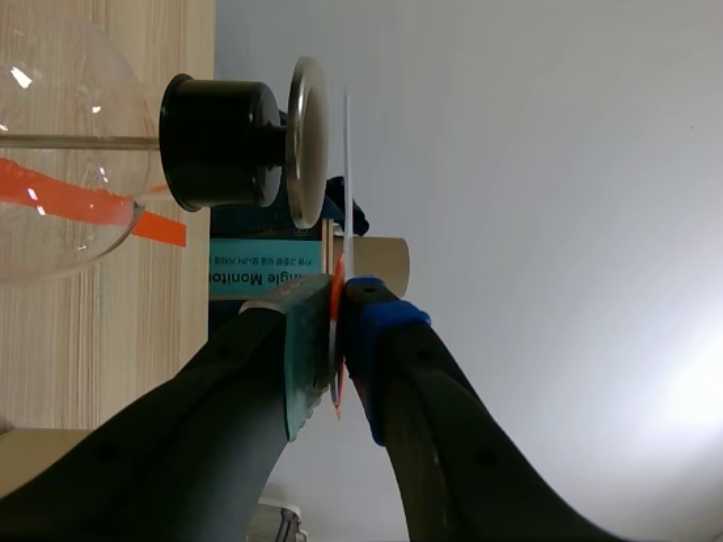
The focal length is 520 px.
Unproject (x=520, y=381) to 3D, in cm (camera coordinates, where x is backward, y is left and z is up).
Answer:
(-150.1, -47.5, -33.1)

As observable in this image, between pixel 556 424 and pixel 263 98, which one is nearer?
pixel 263 98

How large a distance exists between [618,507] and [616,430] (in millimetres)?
655

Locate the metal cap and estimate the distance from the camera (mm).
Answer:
(304,142), 135 mm

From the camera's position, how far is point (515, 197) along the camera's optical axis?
1.050 m

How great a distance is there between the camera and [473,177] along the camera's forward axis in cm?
102.4

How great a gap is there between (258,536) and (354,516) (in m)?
0.420

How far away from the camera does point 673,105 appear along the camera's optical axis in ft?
2.927

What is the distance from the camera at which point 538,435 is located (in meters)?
1.708

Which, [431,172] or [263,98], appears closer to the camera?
[263,98]

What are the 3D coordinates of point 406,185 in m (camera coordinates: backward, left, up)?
(-1.048, -0.093, 0.175)

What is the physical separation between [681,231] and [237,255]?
0.973 meters

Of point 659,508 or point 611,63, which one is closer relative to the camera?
point 611,63

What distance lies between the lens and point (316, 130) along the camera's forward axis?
14.9cm

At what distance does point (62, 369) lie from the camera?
0.926ft

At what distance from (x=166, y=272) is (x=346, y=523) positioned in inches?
86.81

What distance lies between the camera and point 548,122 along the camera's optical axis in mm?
933

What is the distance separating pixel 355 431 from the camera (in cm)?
174.2
